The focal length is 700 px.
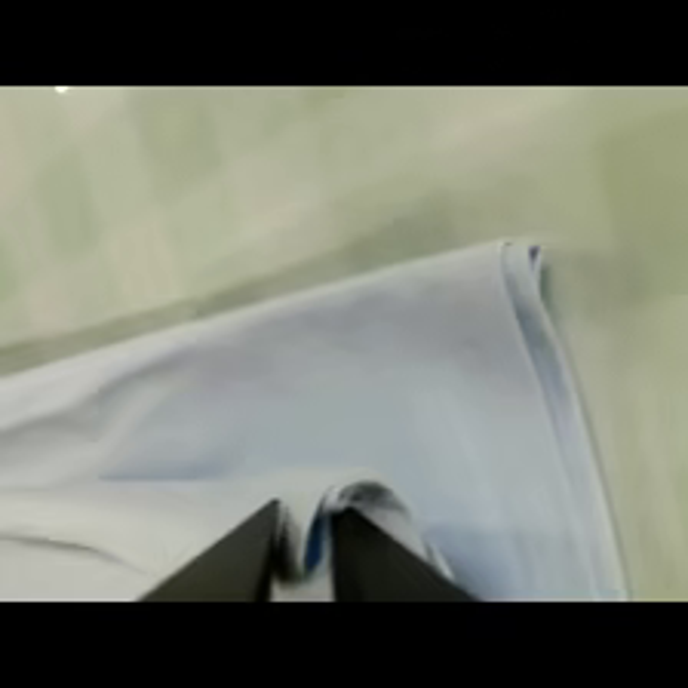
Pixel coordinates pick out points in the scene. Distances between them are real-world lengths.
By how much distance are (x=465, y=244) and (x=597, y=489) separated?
7.6 centimetres

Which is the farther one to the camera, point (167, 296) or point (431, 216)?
point (167, 296)

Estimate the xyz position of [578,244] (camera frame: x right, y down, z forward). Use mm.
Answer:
(71, -35, 180)

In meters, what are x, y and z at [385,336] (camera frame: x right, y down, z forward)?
(0.026, -0.014, 0.208)

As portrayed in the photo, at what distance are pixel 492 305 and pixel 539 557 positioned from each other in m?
0.072

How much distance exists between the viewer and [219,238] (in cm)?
25.9

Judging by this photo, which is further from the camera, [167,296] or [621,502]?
[167,296]

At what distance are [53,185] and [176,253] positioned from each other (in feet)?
0.281

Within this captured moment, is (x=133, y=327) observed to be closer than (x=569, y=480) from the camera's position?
No

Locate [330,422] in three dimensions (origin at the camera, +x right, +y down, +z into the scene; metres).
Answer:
(0.010, 0.013, 0.226)

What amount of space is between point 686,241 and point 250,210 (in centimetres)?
13.7

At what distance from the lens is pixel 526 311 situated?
18.5cm

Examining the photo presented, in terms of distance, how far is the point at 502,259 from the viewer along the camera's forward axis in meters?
0.186

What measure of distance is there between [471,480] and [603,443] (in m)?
0.037

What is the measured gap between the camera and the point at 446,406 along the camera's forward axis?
205 millimetres

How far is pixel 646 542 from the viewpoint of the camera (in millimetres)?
189

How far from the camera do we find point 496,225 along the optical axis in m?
0.192

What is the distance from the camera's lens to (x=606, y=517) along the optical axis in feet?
0.621

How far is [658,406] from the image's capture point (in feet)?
0.583

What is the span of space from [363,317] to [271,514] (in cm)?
6.5

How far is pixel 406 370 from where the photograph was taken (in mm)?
209
